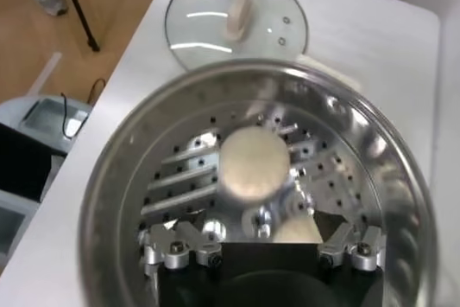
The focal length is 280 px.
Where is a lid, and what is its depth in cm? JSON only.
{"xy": [228, 24], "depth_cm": 51.5}
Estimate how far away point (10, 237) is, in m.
0.86
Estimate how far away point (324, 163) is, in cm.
32.7
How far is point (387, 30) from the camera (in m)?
0.60
